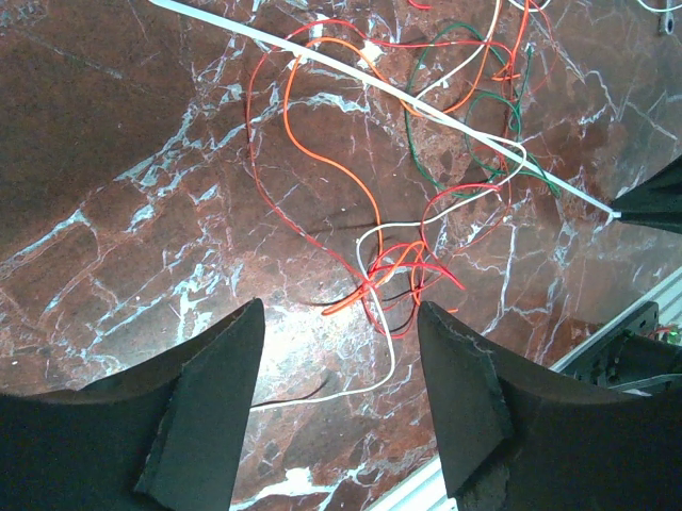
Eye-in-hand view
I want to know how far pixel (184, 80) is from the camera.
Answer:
About 0.214 metres.
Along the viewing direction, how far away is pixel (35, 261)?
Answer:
About 0.190 metres.
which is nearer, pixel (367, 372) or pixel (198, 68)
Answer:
Pixel (198, 68).
